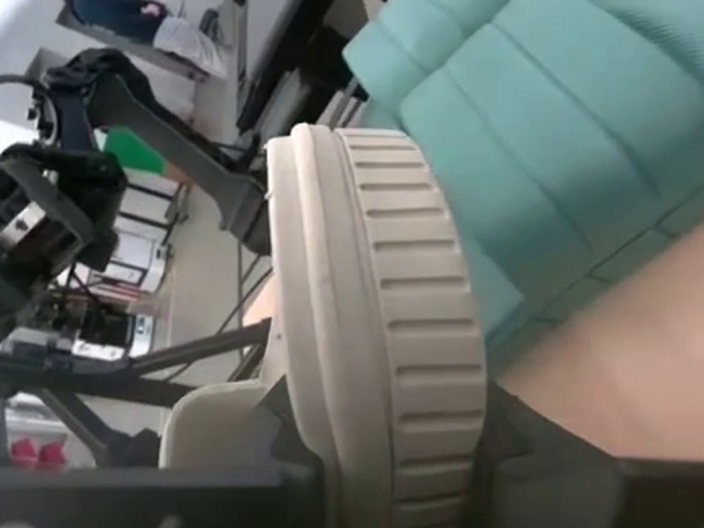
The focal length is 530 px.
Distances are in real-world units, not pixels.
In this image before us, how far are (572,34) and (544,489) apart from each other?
15.8 cm

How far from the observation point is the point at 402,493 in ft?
0.224

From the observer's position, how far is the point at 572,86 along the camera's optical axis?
0.538 ft

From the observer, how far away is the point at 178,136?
57.0 cm

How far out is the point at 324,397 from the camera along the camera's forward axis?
0.065m

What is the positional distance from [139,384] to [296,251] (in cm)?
74.0

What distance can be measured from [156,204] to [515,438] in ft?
21.183

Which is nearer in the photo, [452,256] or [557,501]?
[557,501]

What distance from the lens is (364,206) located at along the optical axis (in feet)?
0.252

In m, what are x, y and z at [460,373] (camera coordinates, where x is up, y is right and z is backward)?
(-0.014, 0.014, -0.068)

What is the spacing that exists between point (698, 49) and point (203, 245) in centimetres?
495.3

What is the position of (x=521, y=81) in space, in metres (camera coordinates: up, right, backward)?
(0.060, 0.056, -0.175)

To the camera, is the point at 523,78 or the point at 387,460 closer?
the point at 387,460

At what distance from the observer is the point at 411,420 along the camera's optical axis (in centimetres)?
6.7

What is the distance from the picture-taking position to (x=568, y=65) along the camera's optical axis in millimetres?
166

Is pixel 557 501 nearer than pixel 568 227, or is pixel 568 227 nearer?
pixel 557 501

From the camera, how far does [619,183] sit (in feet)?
0.513

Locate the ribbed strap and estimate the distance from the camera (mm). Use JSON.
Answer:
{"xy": [376, 324], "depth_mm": 68}
